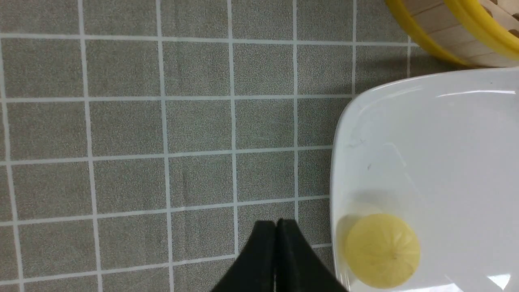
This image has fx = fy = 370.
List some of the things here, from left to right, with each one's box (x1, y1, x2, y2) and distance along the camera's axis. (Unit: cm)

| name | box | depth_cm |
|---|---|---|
| white plate | [330, 69, 519, 292] | 30.0 |
| yellow round slice | [344, 214, 420, 289] | 25.9 |
| yellow basket | [386, 0, 519, 67] | 24.8 |

